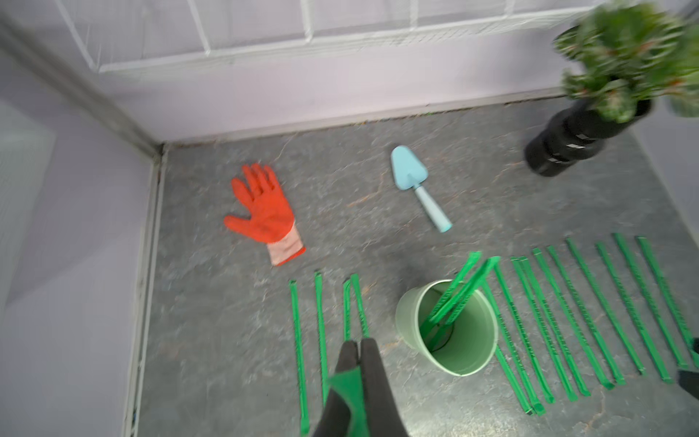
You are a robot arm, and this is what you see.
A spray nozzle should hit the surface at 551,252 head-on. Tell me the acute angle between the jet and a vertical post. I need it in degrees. 0°
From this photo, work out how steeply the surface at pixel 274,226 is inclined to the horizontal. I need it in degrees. 1°
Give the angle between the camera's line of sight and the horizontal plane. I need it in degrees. 71°
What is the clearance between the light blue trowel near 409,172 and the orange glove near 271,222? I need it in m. 0.230 meters
